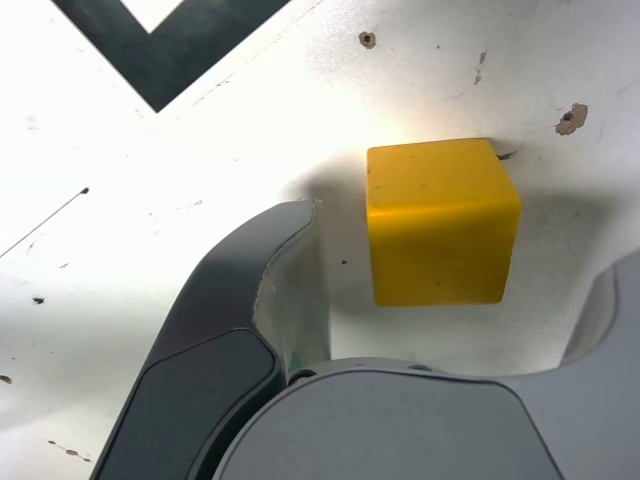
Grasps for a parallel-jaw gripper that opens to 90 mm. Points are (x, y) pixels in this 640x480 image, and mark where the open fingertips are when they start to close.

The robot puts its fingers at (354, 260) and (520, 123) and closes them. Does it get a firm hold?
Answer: Yes

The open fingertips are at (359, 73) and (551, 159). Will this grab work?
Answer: No

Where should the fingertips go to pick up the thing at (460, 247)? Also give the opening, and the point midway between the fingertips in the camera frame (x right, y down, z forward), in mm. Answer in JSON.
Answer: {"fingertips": [[337, 210], [522, 198]], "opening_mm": 62, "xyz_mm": [38, -12, 135]}

